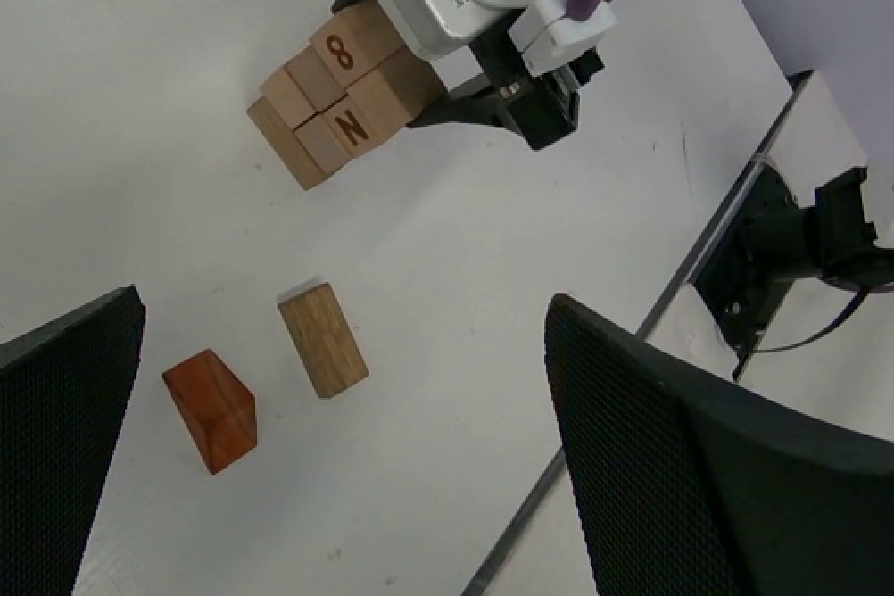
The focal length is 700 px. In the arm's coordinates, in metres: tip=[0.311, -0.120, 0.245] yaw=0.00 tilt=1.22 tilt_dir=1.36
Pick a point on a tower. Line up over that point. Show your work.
Tower: at (339, 104)
Where the gripper would land: (119, 366)
Offset right in the picture ~ 0.080 m
Offset up in the picture ~ 0.130 m
Picture right, in the arm's axes = (cos(yaw), sin(yaw)) = (cos(0.00), sin(0.00)) = (1.000, 0.000)
Picture up, in the arm's axes = (-sin(yaw), cos(yaw)) = (0.000, 1.000)
Move = offset right * picture right + offset up * picture up = 0.080 * (1.000, 0.000) + 0.130 * (0.000, 1.000) = (0.080, 0.130) m
Target = tip + move = (0.311, -0.120) + (0.080, 0.130) = (0.391, 0.010) m
Length of the move = sqrt(0.080**2 + 0.130**2) = 0.153 m
Already lined up (within 0.02 m)? 0.153 >= 0.02, so no
